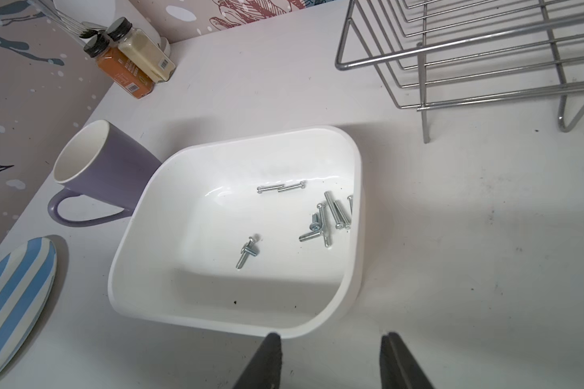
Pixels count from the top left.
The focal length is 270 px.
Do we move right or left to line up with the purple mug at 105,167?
left
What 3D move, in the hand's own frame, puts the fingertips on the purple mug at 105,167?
left: 24.8cm / down: 2.1cm / forward: 21.1cm
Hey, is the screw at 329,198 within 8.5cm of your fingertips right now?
no
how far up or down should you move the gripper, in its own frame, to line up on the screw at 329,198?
down: 4.2cm
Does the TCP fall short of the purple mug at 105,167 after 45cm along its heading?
no
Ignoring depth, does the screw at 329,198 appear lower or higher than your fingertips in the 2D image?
higher
